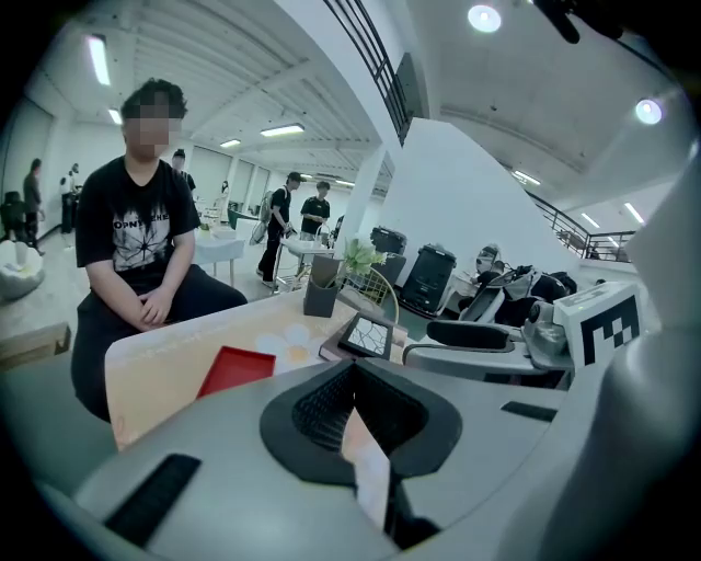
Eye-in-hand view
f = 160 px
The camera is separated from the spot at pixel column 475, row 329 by 15.7 cm.
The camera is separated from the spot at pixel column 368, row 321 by 44.1 cm.
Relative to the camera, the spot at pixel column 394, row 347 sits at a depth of 37.7 cm.
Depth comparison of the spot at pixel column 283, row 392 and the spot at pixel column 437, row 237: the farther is the spot at pixel column 437, row 237.
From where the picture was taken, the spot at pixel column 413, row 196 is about 277.6 cm away.
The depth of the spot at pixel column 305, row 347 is 33.8 cm.
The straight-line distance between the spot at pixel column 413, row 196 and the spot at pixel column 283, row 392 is 335.6 cm.
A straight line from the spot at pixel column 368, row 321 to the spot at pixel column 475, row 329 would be 30.5 cm long.
